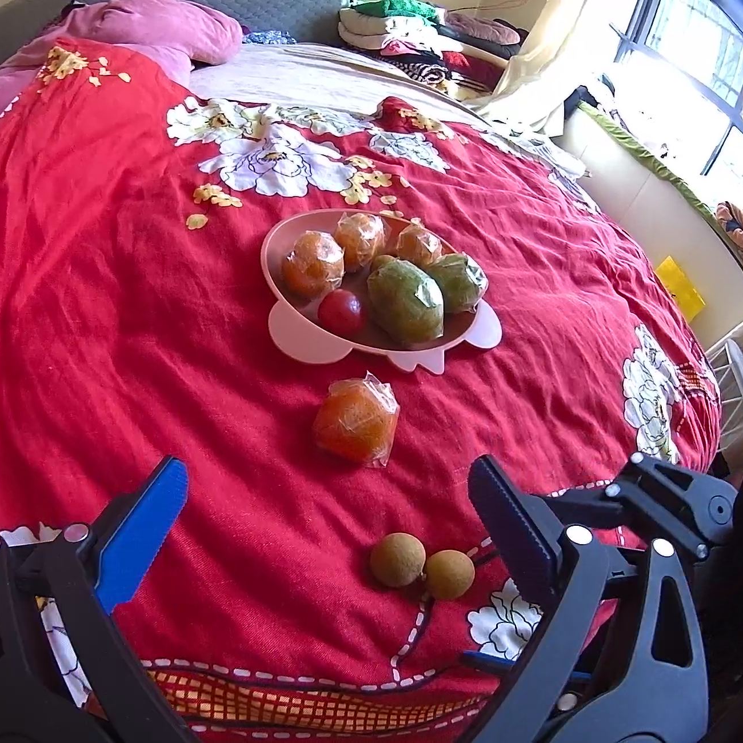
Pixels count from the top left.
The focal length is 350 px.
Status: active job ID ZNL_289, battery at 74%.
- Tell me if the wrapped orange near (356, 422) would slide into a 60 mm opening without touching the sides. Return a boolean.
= True
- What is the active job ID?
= ZNL_289
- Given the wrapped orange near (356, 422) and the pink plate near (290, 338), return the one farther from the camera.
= pink plate
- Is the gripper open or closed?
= The gripper is open.
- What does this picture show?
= A two-jawed gripper reaches over a bed with a red floral cover, where a pink dish of fruit sits with a plastic-wrapped orange fruit and two small round brown fruits nearby.
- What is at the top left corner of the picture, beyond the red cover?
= It is a piece of pink bedding that looks like a pillow or blanket.
